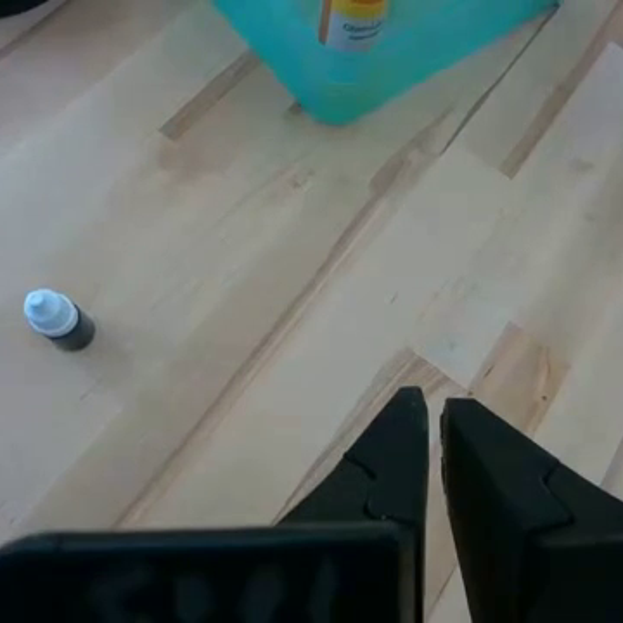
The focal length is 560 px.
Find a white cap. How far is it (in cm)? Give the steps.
Position in the image: (51, 312)
Endpoints: (40, 332), (59, 294)
Size in pixels = √((59 - 40)² + (332 - 294)²) = 42 px
True size ≈ 1.8 cm
Depth = focal length × true size / size in pixels = 560 × 1.8 / 42 = 24.0 cm
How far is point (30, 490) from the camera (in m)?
0.240
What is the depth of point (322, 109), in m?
0.316
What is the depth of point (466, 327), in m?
0.307
